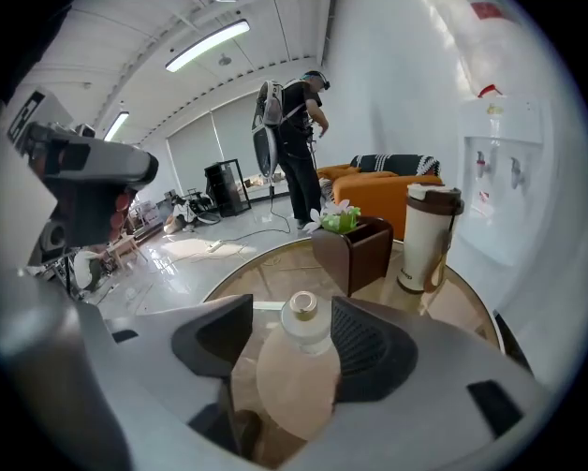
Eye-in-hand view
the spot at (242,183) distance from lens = 260cm.
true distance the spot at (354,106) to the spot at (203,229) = 314cm.
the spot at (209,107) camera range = 231cm.
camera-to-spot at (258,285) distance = 39cm.
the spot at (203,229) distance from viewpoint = 230cm.
